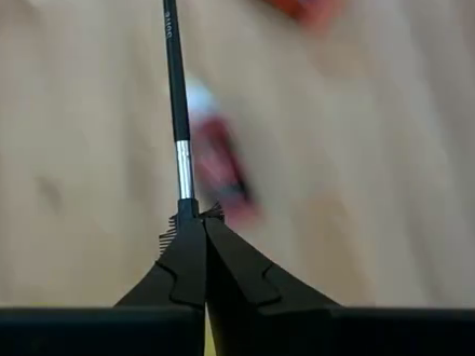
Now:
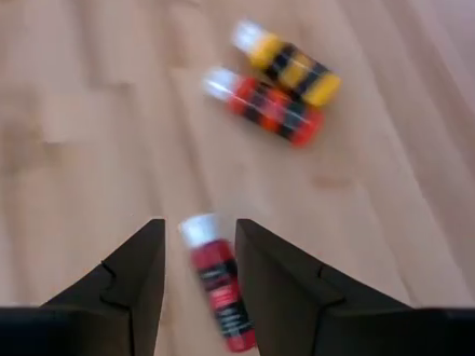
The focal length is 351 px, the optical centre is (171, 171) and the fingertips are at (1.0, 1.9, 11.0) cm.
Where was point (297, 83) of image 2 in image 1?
out of view
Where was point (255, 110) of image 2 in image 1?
out of view
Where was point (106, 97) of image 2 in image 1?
out of view
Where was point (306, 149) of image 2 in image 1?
[314, 34]
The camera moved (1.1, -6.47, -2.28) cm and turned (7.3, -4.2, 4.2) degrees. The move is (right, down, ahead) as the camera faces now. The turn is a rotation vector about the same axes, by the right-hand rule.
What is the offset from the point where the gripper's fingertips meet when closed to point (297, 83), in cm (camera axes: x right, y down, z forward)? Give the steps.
Match in image 1: out of view, so can't triangulate
Estimated depth ≈ 29.6 cm
Right of the camera = (x - centre x) * depth / focal length = (297 - 171) * 29.6 / 351 = 10.6 cm
Down from the camera = (y - centre y) * depth / focal length = (83 - 171) * 29.6 / 351 = -7.4 cm
From the fingertips = (right, down, depth) - fingertips = (10.6, -7.4, 29.6) - (1.0, 1.9, 11.0) = (9.6, -9.3, 18.6) cm
Would closing now pinch that exact spot? no
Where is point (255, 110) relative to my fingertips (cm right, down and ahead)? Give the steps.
Match in image 1: out of view, so can't triangulate
Estimated depth ≈ 29.3 cm
Right of the camera = (x - centre x) * depth / focal length = (255 - 171) * 29.3 / 351 = 7.0 cm
Down from the camera = (y - centre y) * depth / focal length = (110 - 171) * 29.3 / 351 = -5.1 cm
From the fingertips = (right, down, depth) - fingertips = (7.0, -5.1, 29.3) - (1.0, 1.9, 11.0) = (6.0, -7.0, 18.3) cm
Would closing now pinch that exact spot? no
